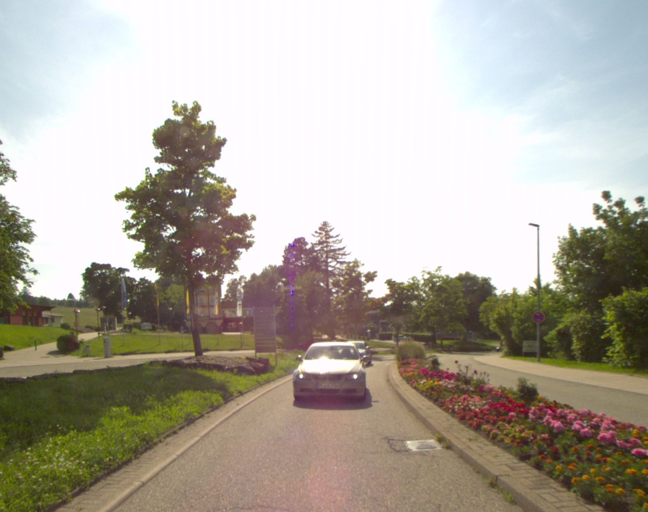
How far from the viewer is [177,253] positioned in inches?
558

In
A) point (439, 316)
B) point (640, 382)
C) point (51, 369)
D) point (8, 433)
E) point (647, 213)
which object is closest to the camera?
point (8, 433)

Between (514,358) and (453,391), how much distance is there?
868 inches

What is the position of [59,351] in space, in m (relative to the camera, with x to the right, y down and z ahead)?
(-21.83, 7.59, 30.86)

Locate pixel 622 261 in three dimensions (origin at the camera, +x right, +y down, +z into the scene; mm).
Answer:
(13367, 403, 19823)

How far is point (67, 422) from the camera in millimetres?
5552

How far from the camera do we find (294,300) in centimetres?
5960

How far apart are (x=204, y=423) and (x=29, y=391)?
3483 mm

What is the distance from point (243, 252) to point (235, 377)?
16.0 feet

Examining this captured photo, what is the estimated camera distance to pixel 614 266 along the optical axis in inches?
801

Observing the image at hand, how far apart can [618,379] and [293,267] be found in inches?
2597

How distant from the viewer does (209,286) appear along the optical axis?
1503 cm

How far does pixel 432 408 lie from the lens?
26.9 feet

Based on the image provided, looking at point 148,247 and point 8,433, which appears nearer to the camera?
point 8,433

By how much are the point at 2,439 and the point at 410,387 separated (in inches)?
376

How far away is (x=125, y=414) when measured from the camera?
6.38 meters

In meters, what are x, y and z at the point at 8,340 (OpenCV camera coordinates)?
(-29.17, 7.51, 34.36)

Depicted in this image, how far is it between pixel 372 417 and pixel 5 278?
26.7 metres

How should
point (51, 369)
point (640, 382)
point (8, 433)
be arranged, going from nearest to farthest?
point (8, 433) < point (640, 382) < point (51, 369)

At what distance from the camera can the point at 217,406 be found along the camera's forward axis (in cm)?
804

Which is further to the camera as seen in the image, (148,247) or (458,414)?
(148,247)

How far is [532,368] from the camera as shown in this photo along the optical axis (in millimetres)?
19800
